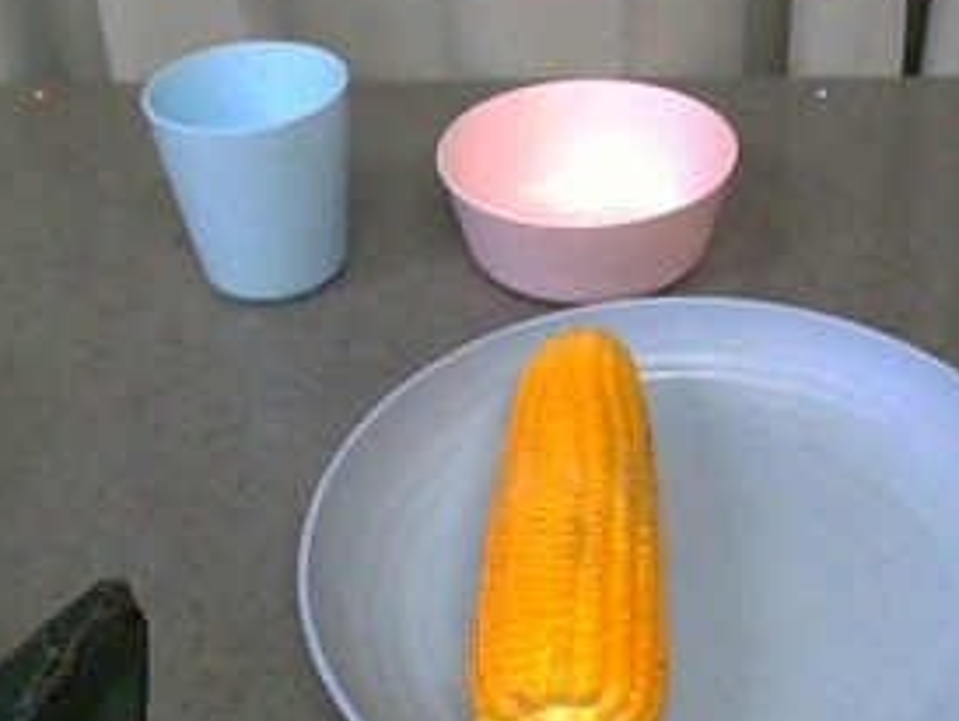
<question>To reach the cup, does the pink bowl at <582, 180> need to go left or right, judging by the image?</question>
<answer>left</answer>
<question>Moving the pink bowl at <582, 180> horizontally to reach the plate at <876, 544>: right or left?</question>
<answer>right</answer>
<question>Given a maximum jaw aperture of 6 inches, is the cup narrow enough to be grasped between the jaws?</question>
<answer>yes</answer>
<question>Given that the plate at <876, 544> won't move, must the corn go left or right to reach it?</question>
<answer>right</answer>
<question>Moving the corn toward the cup: up or down, as seen in the picture?</question>
<answer>up</answer>
<question>In camera depth, does carrying the pink bowl at <582, 180> to the corn take it farther from the lens or closer to the lens?</question>
<answer>closer</answer>
